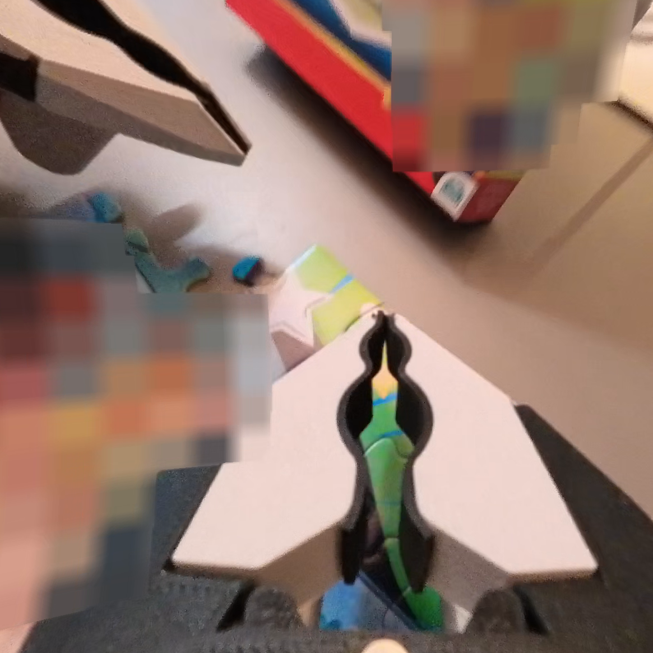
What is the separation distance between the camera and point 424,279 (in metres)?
0.20

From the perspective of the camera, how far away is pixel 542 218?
0.21m

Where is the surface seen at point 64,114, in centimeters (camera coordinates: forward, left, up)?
(15.6, 7.7, 6.4)

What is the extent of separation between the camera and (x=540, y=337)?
0.18 meters

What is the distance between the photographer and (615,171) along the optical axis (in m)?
0.22

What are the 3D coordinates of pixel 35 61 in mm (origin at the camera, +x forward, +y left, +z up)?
(143, 77, 72)

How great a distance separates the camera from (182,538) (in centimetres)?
6.9

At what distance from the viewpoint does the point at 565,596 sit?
0.178 feet

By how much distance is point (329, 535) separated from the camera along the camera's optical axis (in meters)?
0.07

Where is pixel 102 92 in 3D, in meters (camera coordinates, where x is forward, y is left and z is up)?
(0.153, 0.065, 0.070)

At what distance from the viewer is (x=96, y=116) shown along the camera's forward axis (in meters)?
0.16

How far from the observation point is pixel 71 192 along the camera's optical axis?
23.6 cm
